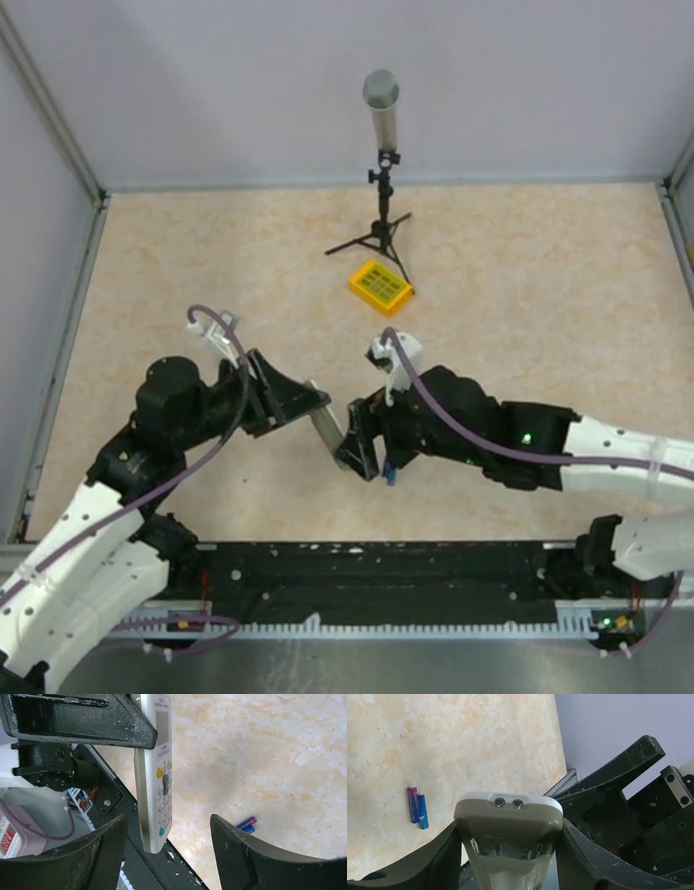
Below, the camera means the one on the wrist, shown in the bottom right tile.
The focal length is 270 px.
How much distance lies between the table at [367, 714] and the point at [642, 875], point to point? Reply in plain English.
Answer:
The distance of the table at [367, 714] from the point at [642, 875] is about 300 mm.
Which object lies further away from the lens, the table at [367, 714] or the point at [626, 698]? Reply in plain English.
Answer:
Depth comparison of the table at [367, 714] and the point at [626, 698]: the farther is the point at [626, 698].
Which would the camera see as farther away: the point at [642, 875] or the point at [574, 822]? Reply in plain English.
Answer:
Of the two, the point at [642, 875] and the point at [574, 822], the farther is the point at [574, 822].
